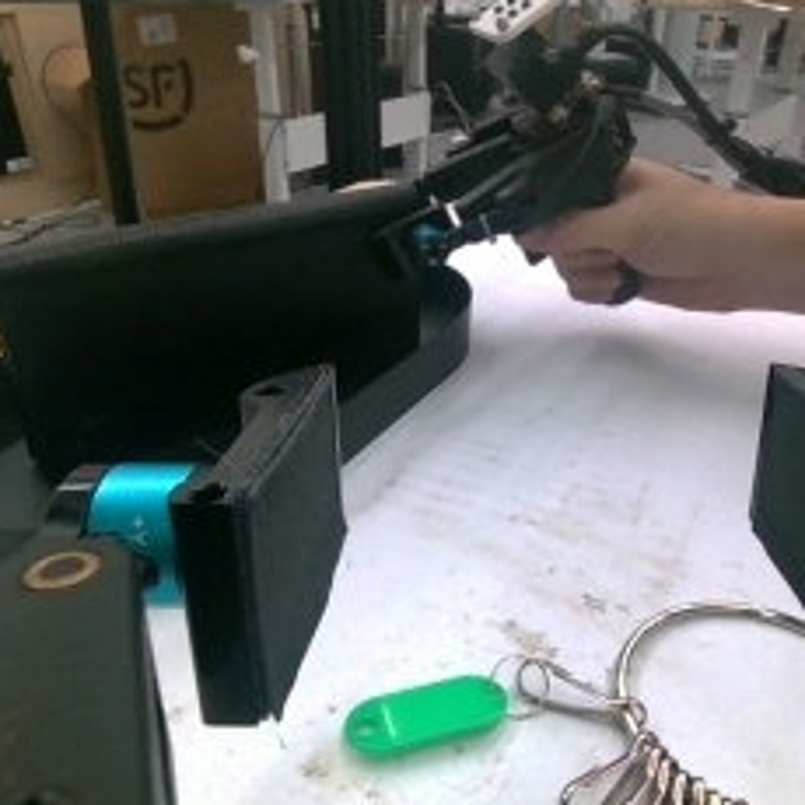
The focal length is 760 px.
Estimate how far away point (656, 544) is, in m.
0.294
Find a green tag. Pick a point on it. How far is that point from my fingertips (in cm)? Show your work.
Where the fingertips would meet: at (548, 463), depth ≈ 11.4 cm
Green tag: at (428, 715), depth ≈ 21.9 cm
Ahead = object depth − fingertip depth = 21.9 − 11.4 = 10.5 cm
Right of the fingertips ≈ -2.5 cm
Down from the fingertips ≈ 8.0 cm
Straight-line distance = √(ahead² + right² + down²) = √(10.5² + (-2.5)² + 8.0²) = 13.4 cm
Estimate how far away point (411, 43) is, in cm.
274.7
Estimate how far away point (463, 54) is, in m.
3.664
